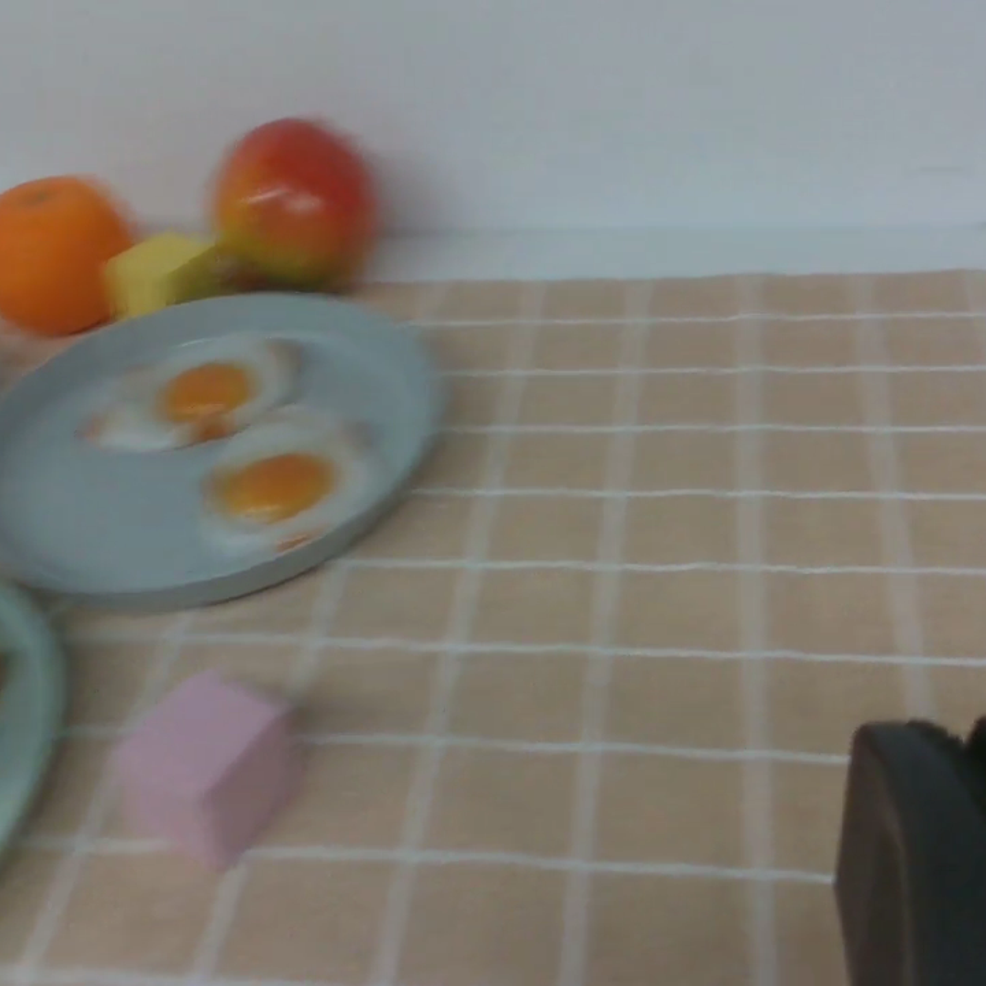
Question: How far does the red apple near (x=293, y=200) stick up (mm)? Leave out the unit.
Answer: 72

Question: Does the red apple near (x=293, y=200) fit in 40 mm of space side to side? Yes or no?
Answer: no

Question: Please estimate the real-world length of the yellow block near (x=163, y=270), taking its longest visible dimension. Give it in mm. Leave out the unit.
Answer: 51

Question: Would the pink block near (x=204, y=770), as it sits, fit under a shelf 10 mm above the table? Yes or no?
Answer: no

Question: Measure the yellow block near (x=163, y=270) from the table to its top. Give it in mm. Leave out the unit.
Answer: 34

